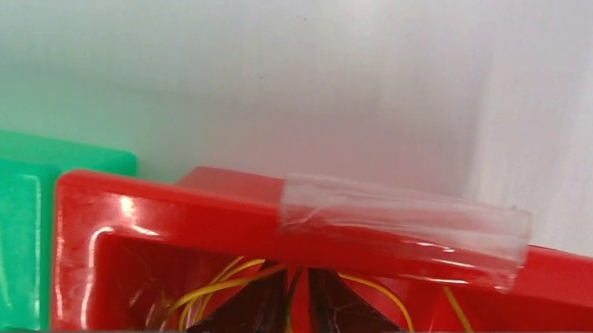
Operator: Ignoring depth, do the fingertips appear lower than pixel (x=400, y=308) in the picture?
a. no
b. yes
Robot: a
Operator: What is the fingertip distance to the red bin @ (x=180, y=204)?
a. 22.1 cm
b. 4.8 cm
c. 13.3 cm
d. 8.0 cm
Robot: d
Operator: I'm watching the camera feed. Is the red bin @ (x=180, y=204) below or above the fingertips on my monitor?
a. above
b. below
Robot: a
